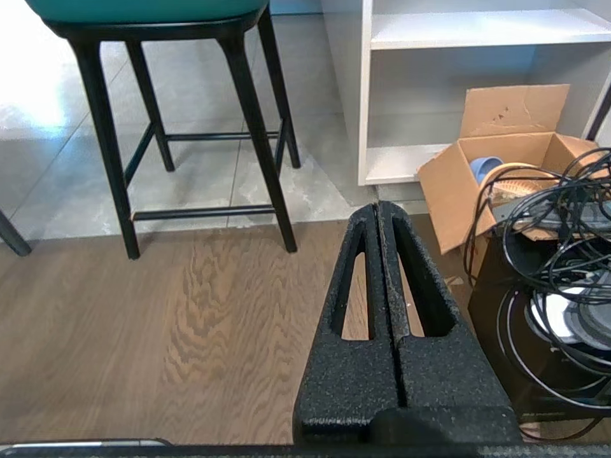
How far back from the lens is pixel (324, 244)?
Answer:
1.077 m.
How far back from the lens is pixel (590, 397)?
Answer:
0.591 m.
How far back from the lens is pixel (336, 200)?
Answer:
1.205 m.
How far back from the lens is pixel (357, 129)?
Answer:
1.002 m.
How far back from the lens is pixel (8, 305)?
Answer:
1.017 m.
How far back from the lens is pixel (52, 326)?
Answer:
0.963 m.
